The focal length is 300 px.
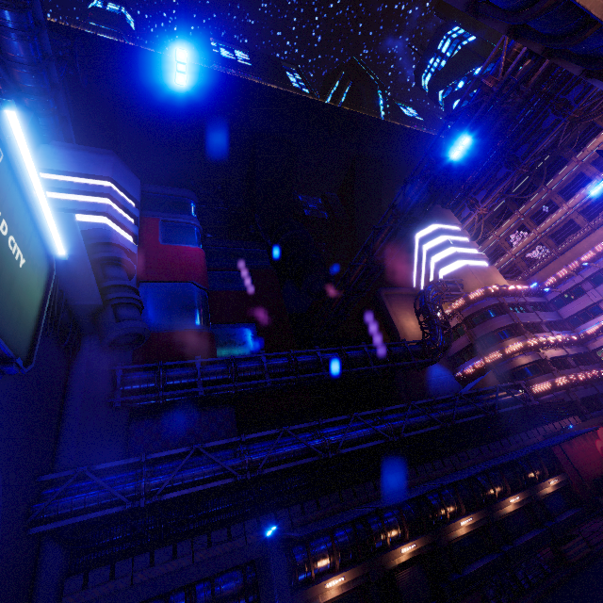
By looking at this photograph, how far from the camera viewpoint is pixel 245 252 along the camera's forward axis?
1783 inches

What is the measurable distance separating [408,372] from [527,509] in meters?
16.9

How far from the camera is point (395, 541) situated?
18.6m

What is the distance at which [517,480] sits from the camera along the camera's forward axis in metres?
23.5

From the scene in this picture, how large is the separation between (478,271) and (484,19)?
131 feet

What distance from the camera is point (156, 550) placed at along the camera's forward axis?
46.9 feet

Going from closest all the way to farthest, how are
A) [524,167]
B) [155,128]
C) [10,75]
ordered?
1. [10,75]
2. [524,167]
3. [155,128]

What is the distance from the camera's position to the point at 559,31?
6.59 meters

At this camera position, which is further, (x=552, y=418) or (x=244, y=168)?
(x=244, y=168)

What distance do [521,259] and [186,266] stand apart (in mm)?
54247

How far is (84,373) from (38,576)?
935 cm

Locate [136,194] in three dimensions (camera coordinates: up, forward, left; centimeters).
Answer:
(1125, 3172, 1740)

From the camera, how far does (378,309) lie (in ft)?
145

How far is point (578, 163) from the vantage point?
4412 cm

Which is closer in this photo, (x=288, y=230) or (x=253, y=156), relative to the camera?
(x=288, y=230)

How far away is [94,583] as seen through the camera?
13.0 m

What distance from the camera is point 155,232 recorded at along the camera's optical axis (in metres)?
31.0

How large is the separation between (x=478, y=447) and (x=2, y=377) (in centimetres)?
2902

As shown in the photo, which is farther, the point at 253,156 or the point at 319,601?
the point at 253,156

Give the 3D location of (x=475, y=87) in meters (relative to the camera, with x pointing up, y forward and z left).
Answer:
(55.50, 78.06, -45.01)

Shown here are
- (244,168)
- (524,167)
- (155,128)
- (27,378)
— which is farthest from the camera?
(244,168)

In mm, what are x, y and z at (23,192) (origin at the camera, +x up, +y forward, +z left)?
(3951, 10945, 10107)

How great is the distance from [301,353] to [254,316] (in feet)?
43.8
